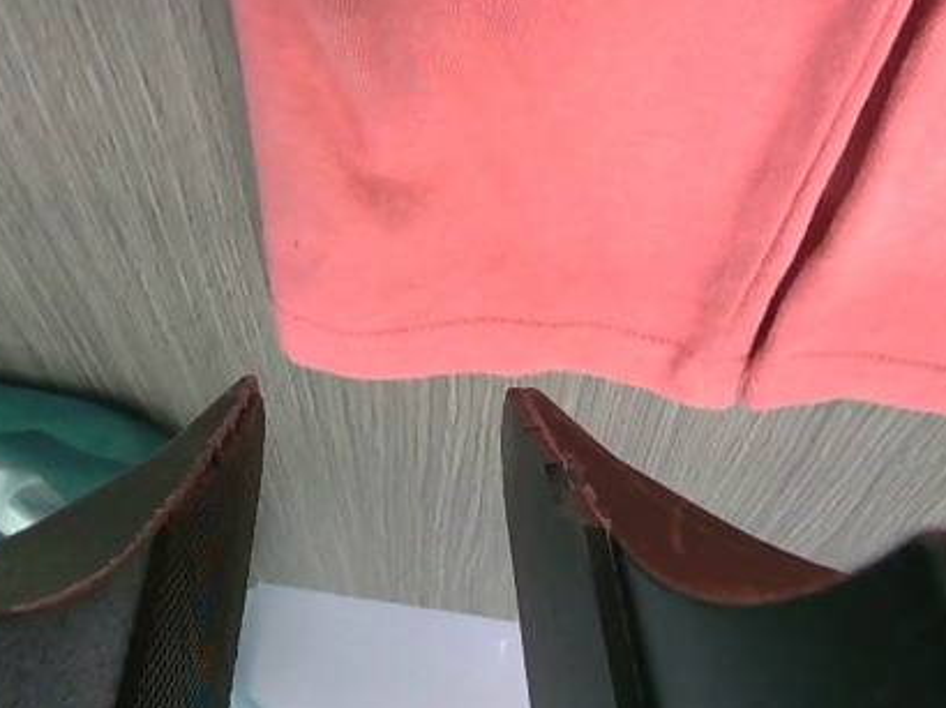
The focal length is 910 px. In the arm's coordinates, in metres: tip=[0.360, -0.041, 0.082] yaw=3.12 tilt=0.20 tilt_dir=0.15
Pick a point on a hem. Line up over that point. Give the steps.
Hem: pixel (501, 342)
Where the gripper would land: (453, 122)
Gap right in the picture: about 0.017 m
Gap up in the picture: about -0.076 m
Picture right, in the arm's axes = (cos(yaw), sin(yaw)) = (cos(3.12), sin(3.12)) = (-1.000, 0.022)
Picture up, in the arm's axes = (-sin(yaw), cos(yaw)) = (-0.022, -1.000)
Move = gap right * picture right + gap up * picture up = 0.017 * (-1.000, 0.022) + (-0.076) * (-0.022, -1.000) = (-0.015, 0.076) m
Target = tip + move = (0.360, -0.041) + (-0.015, 0.076) = (0.345, 0.035) m
Distance to move = sqrt((-0.015)^2 + 0.076^2) = 0.077 m
Lined up before moving (within 0.02 m)? 0.077 >= 0.02, so no
